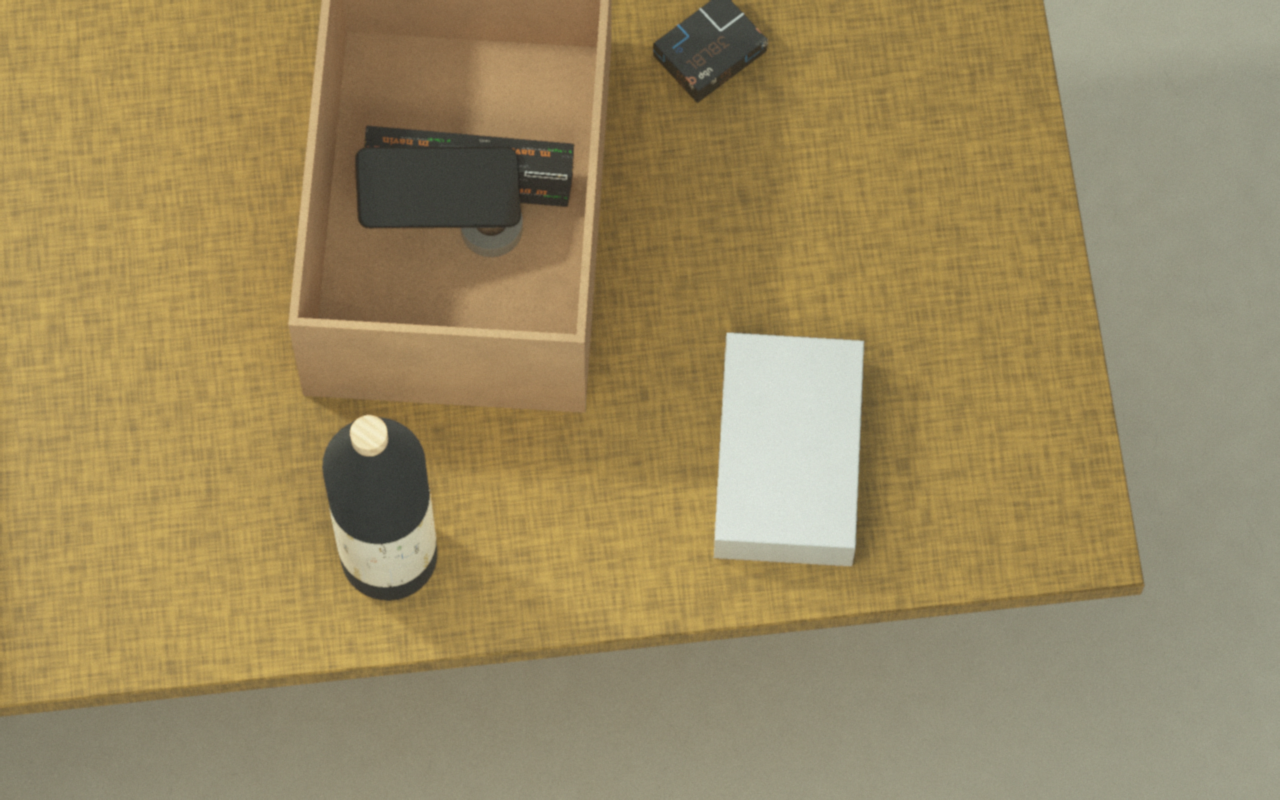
line length the phone seen at (x=437, y=187) to the bottle seen at (x=381, y=507): 0.4 metres
the bottle seen at (x=381, y=507) z-depth: 3.1 metres
the box seen at (x=709, y=48) / the spot at pixel (x=514, y=46) distance: 0.2 metres
sensor-to-spot at pixel (x=539, y=122) distance: 3.5 metres
camera-to-spot at pixel (x=590, y=0) distance: 3.5 metres
Euclidean the spot at pixel (x=752, y=499)–the spot at pixel (x=590, y=0): 0.5 metres
d(the spot at pixel (x=363, y=271), the spot at pixel (x=57, y=326)): 0.3 metres
distance camera to the box seen at (x=709, y=48): 3.5 metres
